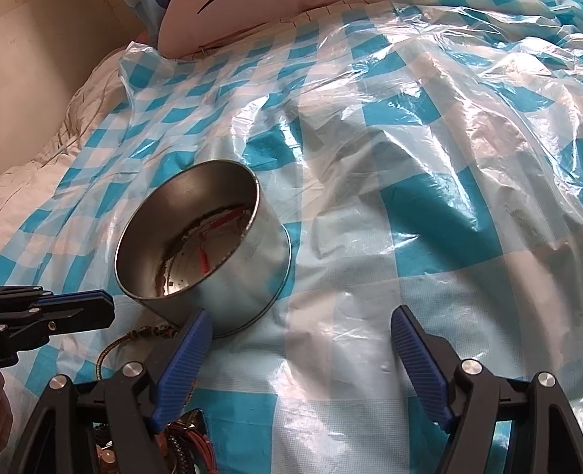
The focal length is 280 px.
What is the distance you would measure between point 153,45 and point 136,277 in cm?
88.3

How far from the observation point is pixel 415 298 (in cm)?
12.0

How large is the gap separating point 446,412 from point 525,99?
23.4cm

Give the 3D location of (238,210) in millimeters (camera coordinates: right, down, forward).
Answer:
(-36, -18, 189)

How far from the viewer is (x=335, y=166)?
18.7 centimetres

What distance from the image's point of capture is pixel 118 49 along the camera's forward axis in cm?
66.6

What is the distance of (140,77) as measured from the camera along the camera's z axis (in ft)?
1.82

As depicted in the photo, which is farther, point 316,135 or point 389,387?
point 316,135

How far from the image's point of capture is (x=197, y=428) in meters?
0.11

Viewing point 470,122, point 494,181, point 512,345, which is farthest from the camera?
point 470,122

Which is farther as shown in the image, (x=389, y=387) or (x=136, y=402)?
(x=389, y=387)

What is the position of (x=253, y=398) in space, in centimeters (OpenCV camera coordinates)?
(-1.8, 7.5, 11.7)

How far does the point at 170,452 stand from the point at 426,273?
0.15 meters

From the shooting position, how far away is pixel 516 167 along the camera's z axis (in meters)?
0.11

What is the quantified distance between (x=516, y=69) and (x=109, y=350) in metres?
0.44

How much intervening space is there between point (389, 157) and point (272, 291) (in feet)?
0.34

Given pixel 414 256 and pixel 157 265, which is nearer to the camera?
pixel 414 256

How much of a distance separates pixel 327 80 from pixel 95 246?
0.999ft

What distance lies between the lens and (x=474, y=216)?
0.378 ft

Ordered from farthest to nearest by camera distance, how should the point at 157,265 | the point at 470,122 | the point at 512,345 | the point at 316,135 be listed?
the point at 316,135 > the point at 157,265 > the point at 470,122 > the point at 512,345

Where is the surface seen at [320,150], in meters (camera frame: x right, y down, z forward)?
(0.021, -0.065, 0.205)

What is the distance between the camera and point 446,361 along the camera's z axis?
74 millimetres

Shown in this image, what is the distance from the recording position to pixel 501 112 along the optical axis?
0.437ft
